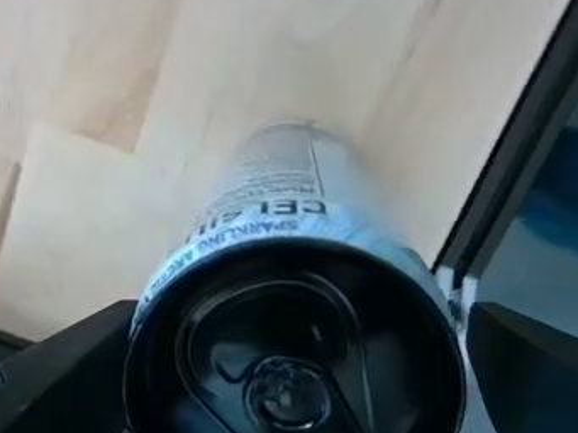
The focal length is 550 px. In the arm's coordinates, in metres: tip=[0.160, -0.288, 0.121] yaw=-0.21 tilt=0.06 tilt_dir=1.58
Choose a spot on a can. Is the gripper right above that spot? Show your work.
Can: at (297, 365)
Spot straight below the gripper: (311, 327)
Gap right in the picture ≈ -0.003 m
Gap up in the picture ≈ 0.000 m
Picture right, in the arm's axes = (cos(yaw), sin(yaw)) = (cos(-0.21), sin(-0.21)) = (0.978, -0.208)
Picture up, in the arm's axes = (-sin(yaw), cos(yaw)) = (0.208, 0.978)
Move = gap right * picture right + gap up * picture up = -0.003 * (0.978, -0.208) + 0.000 * (0.208, 0.978) = (-0.003, 0.001) m
Target = tip + move = (0.160, -0.288) + (-0.003, 0.001) = (0.157, -0.287) m
Length of the move = sqrt((-0.003)^2 + 0.001^2) = 0.003 m
Lined up (within 0.02 m)? 0.003 < 0.02, so yes
